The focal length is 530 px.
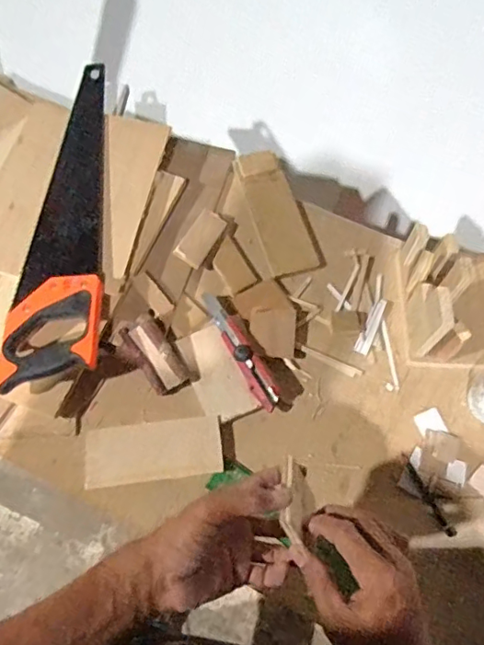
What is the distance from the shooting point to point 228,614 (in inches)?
49.28

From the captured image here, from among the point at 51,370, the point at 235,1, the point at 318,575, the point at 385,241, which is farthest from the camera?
the point at 235,1

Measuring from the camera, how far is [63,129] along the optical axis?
0.768 m

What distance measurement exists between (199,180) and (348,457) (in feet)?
1.520

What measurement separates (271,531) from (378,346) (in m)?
0.330

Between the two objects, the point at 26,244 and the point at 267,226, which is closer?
the point at 26,244

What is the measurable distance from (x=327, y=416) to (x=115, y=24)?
3.063 ft

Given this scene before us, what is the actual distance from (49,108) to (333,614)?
761mm

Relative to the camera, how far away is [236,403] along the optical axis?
65.9cm

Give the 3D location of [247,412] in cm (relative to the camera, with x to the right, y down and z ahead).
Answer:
(0.7, 11.4, 65.8)

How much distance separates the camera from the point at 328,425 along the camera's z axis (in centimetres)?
67.0

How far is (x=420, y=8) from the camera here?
3.191 ft

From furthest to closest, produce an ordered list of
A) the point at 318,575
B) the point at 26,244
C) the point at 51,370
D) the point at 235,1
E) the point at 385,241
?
1. the point at 235,1
2. the point at 385,241
3. the point at 26,244
4. the point at 51,370
5. the point at 318,575

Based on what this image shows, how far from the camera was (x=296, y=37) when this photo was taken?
1.046 metres

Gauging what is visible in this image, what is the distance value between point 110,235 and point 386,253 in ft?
1.287

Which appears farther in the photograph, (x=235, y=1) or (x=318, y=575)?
(x=235, y=1)

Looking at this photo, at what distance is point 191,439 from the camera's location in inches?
25.57

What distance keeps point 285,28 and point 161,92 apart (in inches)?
11.54

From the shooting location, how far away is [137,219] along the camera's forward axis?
0.730m

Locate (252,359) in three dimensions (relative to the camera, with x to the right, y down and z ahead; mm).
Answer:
(14, 48, 674)

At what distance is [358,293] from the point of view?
2.449 ft

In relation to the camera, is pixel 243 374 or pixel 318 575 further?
pixel 243 374

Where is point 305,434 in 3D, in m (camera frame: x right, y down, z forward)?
(0.081, 0.144, 0.664)
